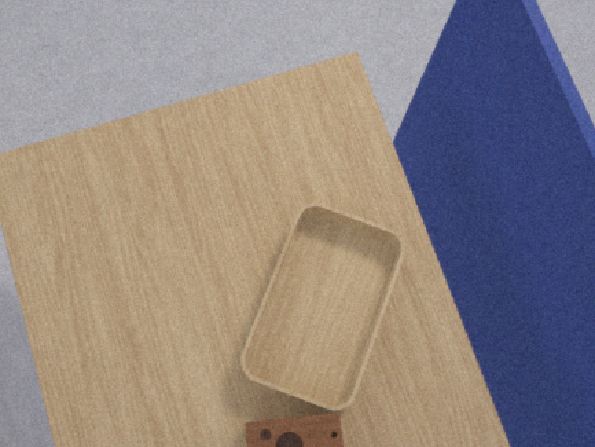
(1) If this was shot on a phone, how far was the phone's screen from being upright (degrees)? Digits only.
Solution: 73
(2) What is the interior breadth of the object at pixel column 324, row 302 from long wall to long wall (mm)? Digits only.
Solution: 173
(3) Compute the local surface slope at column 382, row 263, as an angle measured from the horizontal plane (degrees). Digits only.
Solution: 0
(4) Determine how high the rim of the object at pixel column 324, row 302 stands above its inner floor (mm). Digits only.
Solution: 48
